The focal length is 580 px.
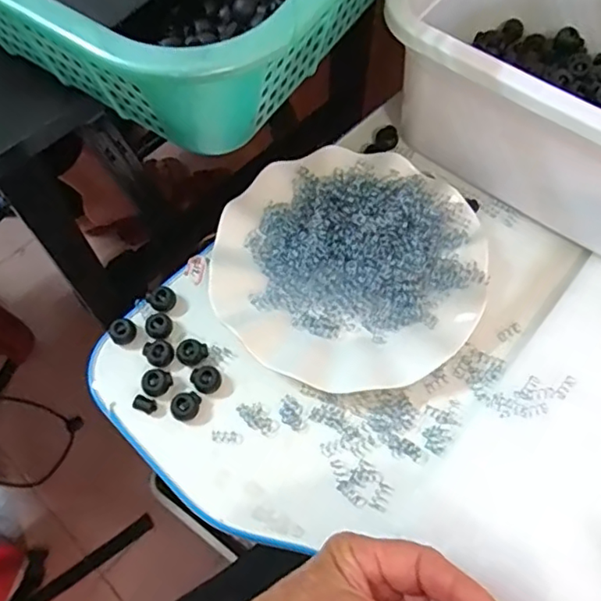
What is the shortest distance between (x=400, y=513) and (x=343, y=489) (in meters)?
0.04

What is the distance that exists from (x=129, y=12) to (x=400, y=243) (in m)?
0.22

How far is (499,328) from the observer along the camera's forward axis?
0.40m

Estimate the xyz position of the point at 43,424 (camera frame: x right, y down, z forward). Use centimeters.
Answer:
(-46.9, 22.6, 104.9)

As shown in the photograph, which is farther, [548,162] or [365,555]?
[548,162]

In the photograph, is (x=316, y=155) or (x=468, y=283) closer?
(x=468, y=283)

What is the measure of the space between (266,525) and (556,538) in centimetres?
16.7

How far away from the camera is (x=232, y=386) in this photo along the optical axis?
0.38 meters

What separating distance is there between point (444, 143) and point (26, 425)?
0.92 meters

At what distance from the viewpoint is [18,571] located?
3.005ft

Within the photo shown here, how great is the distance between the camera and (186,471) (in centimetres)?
35.8

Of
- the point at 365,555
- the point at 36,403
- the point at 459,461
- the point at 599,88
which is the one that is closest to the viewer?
the point at 365,555

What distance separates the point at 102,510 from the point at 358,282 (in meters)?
0.77

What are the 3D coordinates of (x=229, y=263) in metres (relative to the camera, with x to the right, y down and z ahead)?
(-0.049, -0.026, 0.397)

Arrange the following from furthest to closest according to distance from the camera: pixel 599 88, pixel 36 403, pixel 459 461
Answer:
pixel 36 403, pixel 599 88, pixel 459 461

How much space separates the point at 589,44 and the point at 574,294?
21.4cm

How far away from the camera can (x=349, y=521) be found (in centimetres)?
34.3

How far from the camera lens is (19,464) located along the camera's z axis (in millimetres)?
1033

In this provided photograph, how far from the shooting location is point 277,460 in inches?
14.09

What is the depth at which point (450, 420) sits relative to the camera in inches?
14.47

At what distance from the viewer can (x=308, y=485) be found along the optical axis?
1.153 feet

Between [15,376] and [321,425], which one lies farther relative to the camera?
[15,376]

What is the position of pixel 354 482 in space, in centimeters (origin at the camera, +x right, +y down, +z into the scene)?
(3.3, 11.1, 35.1)
